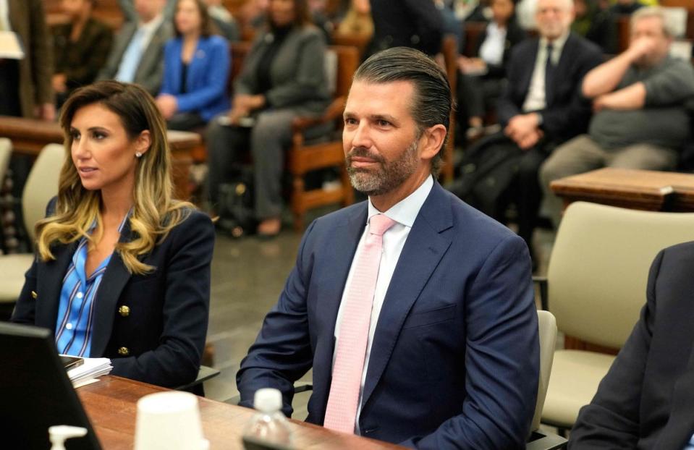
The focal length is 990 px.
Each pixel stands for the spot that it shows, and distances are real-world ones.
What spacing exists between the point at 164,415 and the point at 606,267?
1.91m

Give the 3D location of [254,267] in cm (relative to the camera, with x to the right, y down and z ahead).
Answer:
(-53, 24, 561)

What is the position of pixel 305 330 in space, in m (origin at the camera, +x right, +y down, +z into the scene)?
(-0.10, 0.24, 2.25)

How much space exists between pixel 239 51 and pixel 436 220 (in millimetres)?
5292

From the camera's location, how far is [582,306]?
3029mm

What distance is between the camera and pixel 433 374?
2033 millimetres

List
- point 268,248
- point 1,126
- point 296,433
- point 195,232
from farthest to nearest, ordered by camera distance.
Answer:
point 268,248 > point 1,126 > point 195,232 > point 296,433

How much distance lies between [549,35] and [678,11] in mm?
2149

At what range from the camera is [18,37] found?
219 inches

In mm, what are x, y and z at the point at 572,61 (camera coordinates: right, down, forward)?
(1244, -902, 5445)

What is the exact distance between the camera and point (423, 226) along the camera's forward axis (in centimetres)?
210

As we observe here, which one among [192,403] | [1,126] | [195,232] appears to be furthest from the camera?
[1,126]

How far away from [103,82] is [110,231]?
1.35ft

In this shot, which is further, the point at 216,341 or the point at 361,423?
the point at 216,341

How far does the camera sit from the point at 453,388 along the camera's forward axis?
80.9 inches

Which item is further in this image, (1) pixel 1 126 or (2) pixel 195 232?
(1) pixel 1 126

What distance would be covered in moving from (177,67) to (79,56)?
4.21 feet

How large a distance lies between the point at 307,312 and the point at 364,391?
0.27 meters

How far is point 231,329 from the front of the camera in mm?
4504

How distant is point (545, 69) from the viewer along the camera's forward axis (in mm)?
5551

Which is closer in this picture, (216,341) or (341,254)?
(341,254)

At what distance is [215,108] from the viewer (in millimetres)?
6922

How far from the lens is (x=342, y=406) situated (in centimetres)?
207
